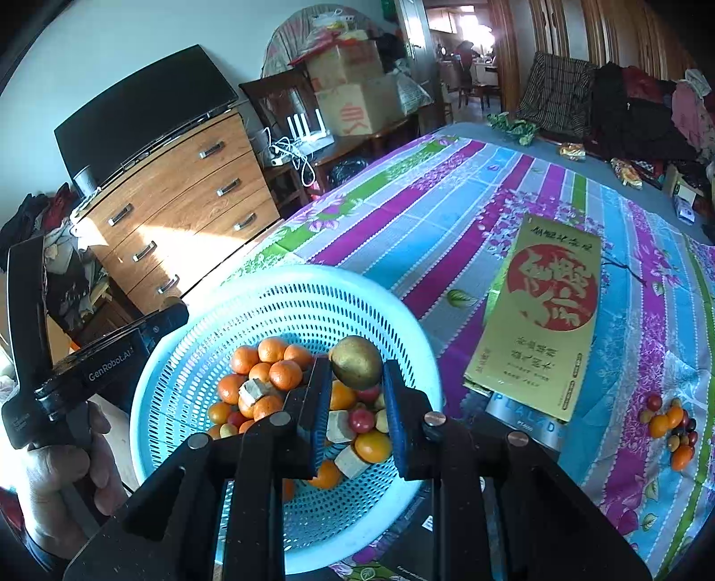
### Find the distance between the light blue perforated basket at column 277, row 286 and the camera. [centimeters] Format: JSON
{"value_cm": 34.2}

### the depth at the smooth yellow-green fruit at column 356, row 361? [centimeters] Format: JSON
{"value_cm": 11.2}

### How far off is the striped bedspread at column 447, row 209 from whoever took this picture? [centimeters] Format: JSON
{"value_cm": 55.7}

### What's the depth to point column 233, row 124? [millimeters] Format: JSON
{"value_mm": 865}

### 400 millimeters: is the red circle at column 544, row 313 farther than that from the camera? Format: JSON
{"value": false}

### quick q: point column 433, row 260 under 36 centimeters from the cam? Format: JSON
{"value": false}

